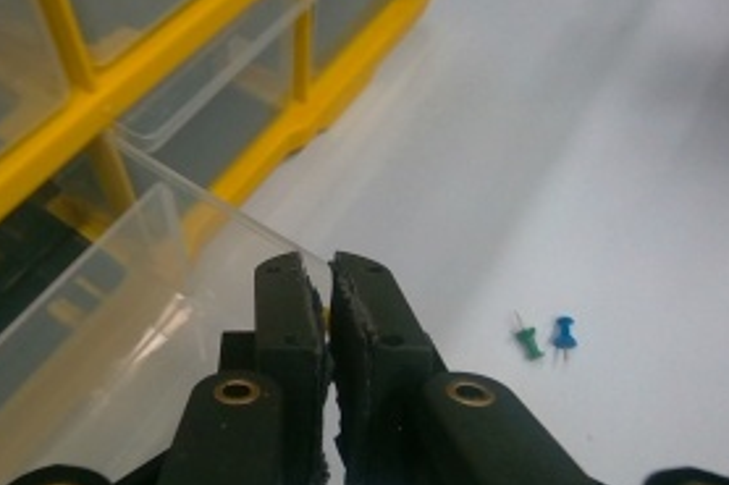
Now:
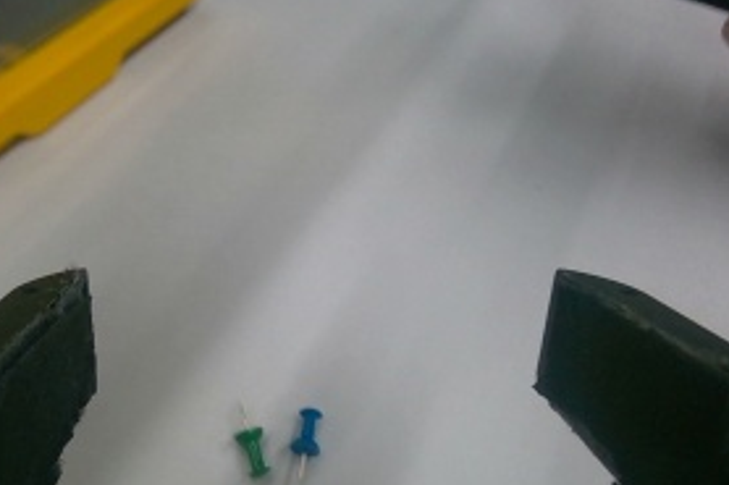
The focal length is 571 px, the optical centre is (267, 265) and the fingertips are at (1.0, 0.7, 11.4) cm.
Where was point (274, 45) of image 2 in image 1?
[485, 54]
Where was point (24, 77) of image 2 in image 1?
[327, 87]
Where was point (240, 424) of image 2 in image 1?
[518, 325]
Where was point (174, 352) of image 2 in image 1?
[461, 280]
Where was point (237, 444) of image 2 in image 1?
[517, 339]
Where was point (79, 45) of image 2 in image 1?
[357, 62]
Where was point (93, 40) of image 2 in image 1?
[365, 57]
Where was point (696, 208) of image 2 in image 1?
out of view
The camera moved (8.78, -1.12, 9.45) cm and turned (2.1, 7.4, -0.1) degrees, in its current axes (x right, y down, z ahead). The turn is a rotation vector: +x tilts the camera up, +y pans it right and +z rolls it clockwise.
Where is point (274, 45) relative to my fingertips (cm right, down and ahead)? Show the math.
Match in image 1: (485, 54)
Lens distortion: small
With the camera's turn undone = (485, 54) rotated by (-2.1, -7.4, 0.1) degrees = (402, 85)
Disparity in x = 402 - 274 = 128 px
Pixels from centre = 402 - 267 = 135 px
Depth = (focal length * move right - pixels from centre * move ahead) / disparity = (571 * 8.78 - 135 * 9.45) / 128 = (5013.38 - 1275.75) / 128 = 3737.63 / 128 = 29.2 cm
Right of the camera = (x - centre x) * depth / focal length = (274 - 267) * 29.2 / 571 = 0.4 cm
Down from the camera = (y - centre y) * depth / focal length = (45 - 265) * 29.2 / 571 = -11.3 cm
From the fingertips = (right, down, depth) - fingertips = (0.4, -11.3, 29.2) - (1.0, 0.7, 11.4) = (-0.6, -12.0, 17.8) cm
Between the fingers? no
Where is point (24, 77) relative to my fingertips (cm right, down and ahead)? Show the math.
Match in image 1: (327, 87)
Lens distortion: small
With the camera's turn undone = (327, 87) rotated by (-2.1, -7.4, 0.1) degrees = (253, 111)
Disparity in x = 253 - 24 = 229 px
Pixels from centre = 253 - 267 = -14 px
Depth = (focal length * move right - pixels from centre * move ahead) / disparity = (571 * 8.78 - (-14) * 9.45) / 229 = (5013.38 - (-132.3)) / 229 = 5145.68 / 229 = 22.5 cm
Right of the camera = (x - centre x) * depth / focal length = (24 - 267) * 22.5 / 571 = -9.6 cm
Down from the camera = (y - centre y) * depth / focal length = (77 - 265) * 22.5 / 571 = -7.4 cm
From the fingertips = (right, down, depth) - fingertips = (-9.6, -7.4, 22.5) - (1.0, 0.7, 11.4) = (-10.6, -8.1, 11.1) cm
Between the fingers? no
